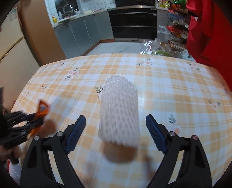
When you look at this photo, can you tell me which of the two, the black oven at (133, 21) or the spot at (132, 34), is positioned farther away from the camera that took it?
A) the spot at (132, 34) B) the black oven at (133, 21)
A
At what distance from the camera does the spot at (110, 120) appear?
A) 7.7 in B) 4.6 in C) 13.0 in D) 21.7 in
B
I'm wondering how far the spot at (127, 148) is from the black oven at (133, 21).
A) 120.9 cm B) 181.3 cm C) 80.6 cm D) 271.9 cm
B
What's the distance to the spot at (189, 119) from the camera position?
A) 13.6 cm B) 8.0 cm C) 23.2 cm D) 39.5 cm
A
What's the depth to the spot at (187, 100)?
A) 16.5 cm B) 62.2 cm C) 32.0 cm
A
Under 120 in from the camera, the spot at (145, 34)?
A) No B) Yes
B
